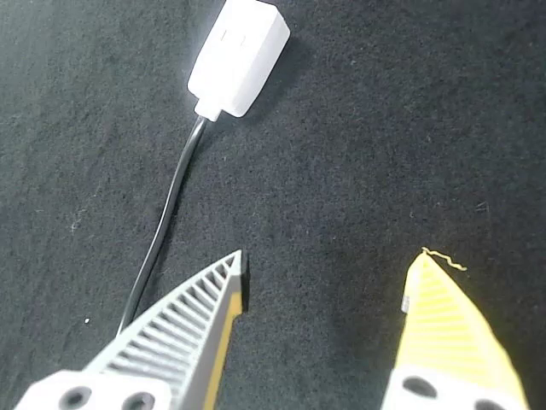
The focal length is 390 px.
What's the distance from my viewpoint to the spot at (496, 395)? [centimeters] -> Roughly 7.1 centimeters
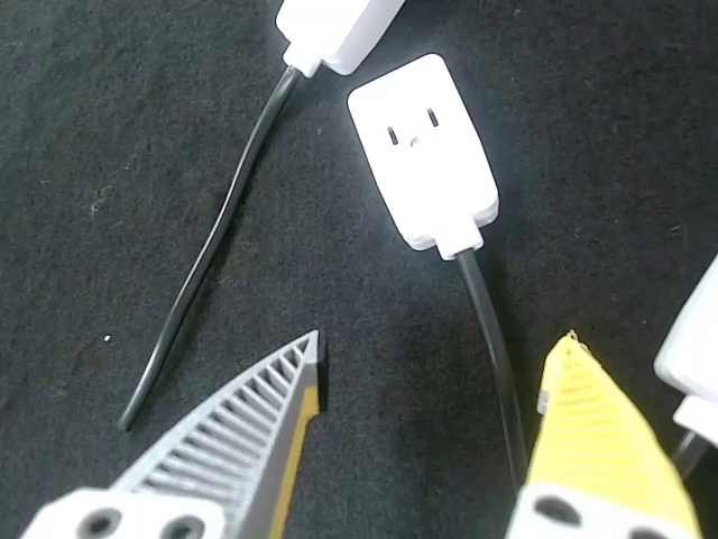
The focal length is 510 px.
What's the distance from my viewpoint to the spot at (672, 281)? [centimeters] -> Roughly 13.6 centimeters
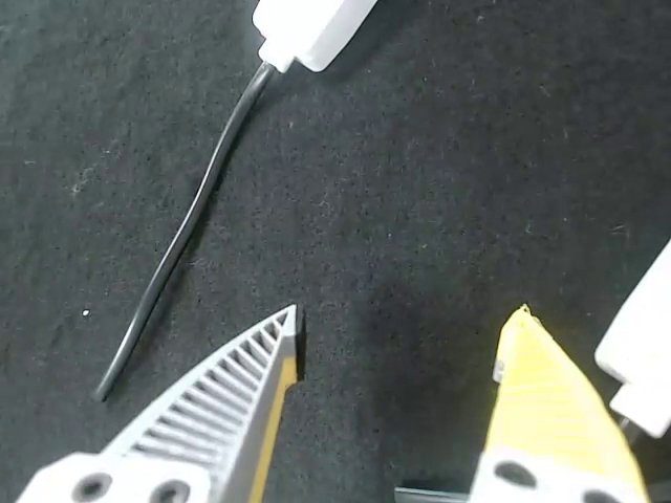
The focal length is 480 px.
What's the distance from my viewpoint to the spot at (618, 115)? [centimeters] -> Roughly 14.5 centimeters
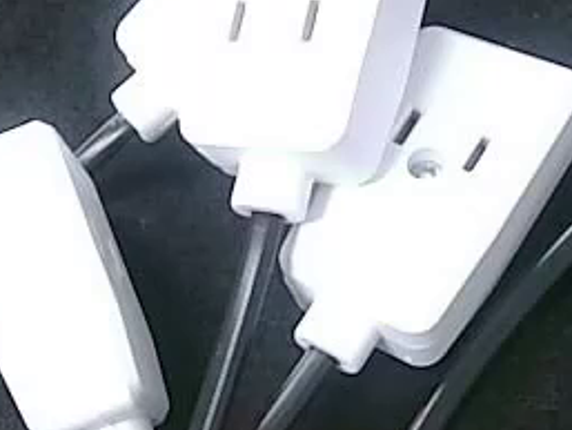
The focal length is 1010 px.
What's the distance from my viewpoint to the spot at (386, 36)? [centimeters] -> Roughly 15.4 centimeters
